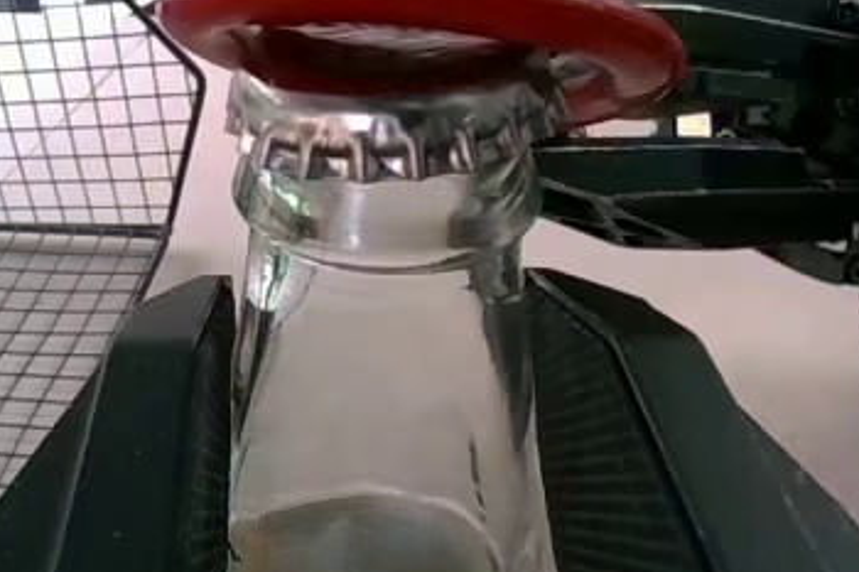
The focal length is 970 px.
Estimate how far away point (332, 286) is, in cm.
8.9
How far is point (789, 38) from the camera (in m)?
0.145
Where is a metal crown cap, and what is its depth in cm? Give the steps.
Position in the image: (462, 131)
Endpoints: (226, 128), (555, 130)
Size in the image = √((555 - 226)² + (130 - 128)²) = 329 px
Physical size ≈ 3.0 cm
Depth = focal length · physical size / size in the image = 970 · 3.0 / 329 = 8.8 cm
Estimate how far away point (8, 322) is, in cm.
33.4
